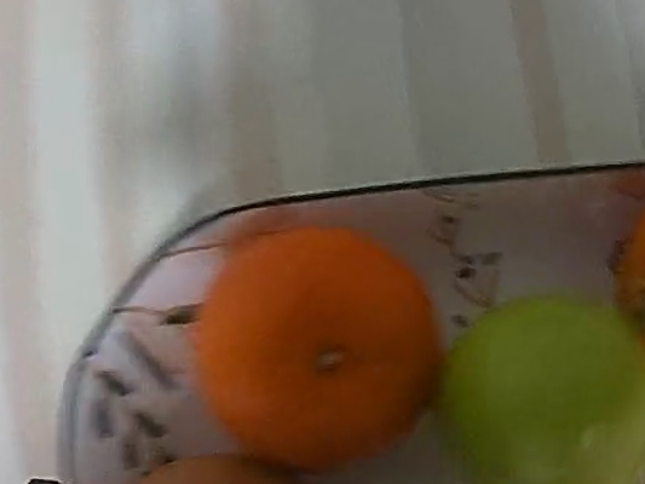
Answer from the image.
Query: Is the pixel column number of the green fruit near (558, 412) higher than that of the image's centre column?
Result: yes
Query: Would moving the green fruit near (558, 412) leftward in the camera view bring it horizontally closer to the orange near (316, 340)?
Result: yes
